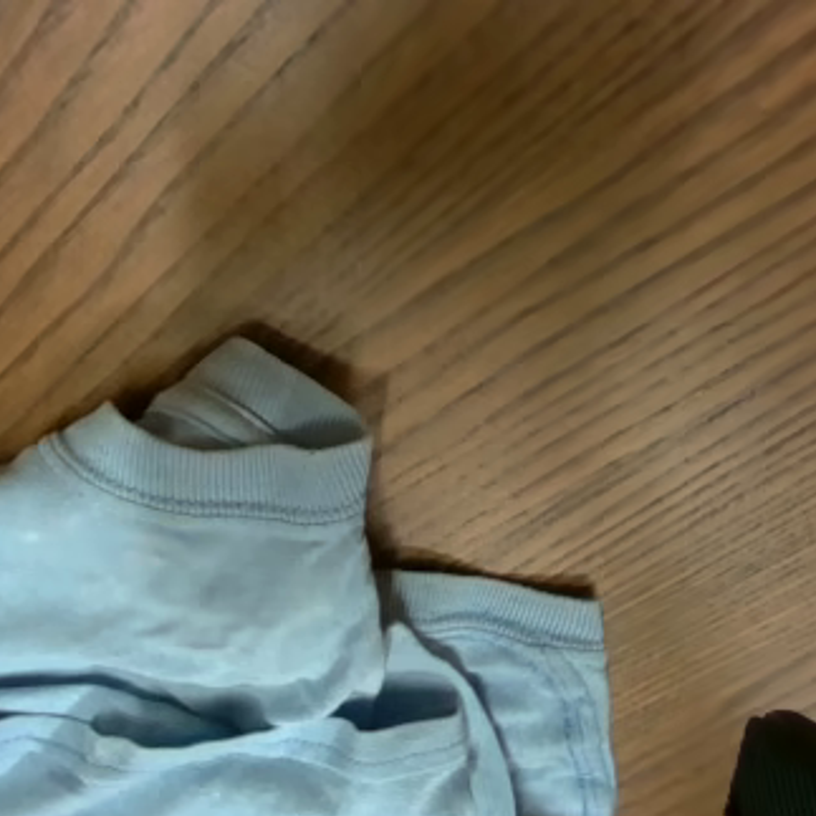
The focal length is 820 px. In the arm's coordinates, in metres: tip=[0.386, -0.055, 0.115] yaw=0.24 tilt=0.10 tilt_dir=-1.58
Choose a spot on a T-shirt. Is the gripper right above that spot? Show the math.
T-shirt: pixel (256, 749)
Where the gripper would land: (369, 345)
Error right in the picture ≈ -0.031 m
Error up in the picture ≈ -0.119 m
Picture right, in the arm's axes = (cos(yaw), sin(yaw)) = (cos(0.24), sin(0.24)) = (0.971, 0.238)
Picture up, in the arm's axes = (-sin(yaw), cos(yaw)) = (-0.238, 0.971)
Move = error right * picture right + error up * picture up = -0.031 * (0.971, 0.238) + (-0.119) * (-0.238, 0.971) = (-0.002, -0.123) m
Goal = tip + move = (0.386, -0.055) + (-0.002, -0.123) = (0.384, -0.178) m
Distance to move = sqrt((-0.002)^2 + (-0.123)^2) = 0.123 m
Lined up (within 0.02 m)? 0.123 >= 0.02, so no
